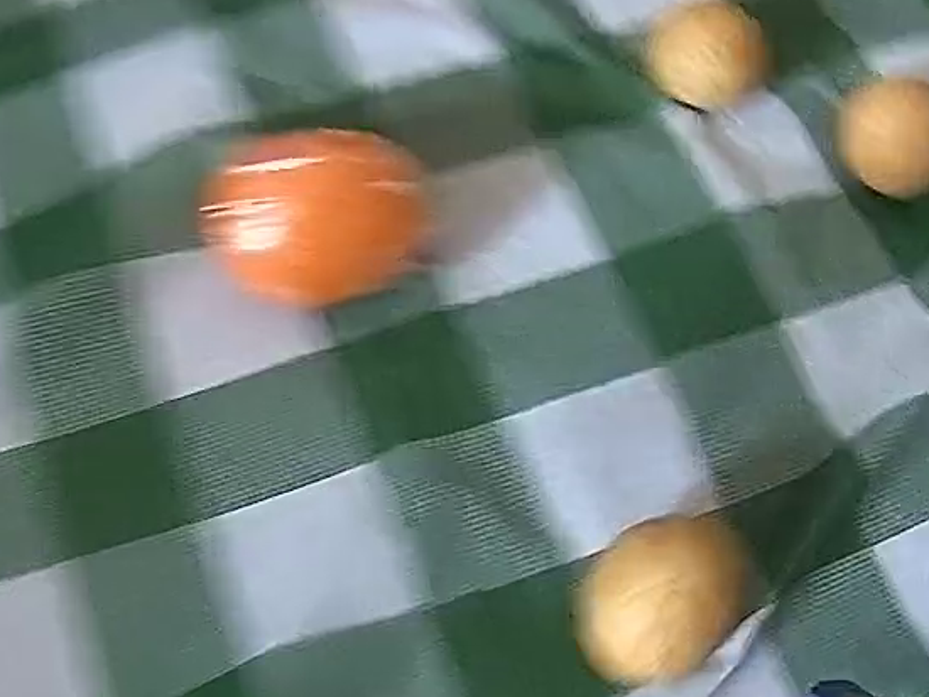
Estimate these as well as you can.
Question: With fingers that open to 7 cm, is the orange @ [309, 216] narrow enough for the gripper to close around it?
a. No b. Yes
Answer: b.

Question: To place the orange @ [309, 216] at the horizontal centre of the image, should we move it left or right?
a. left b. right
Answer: b.

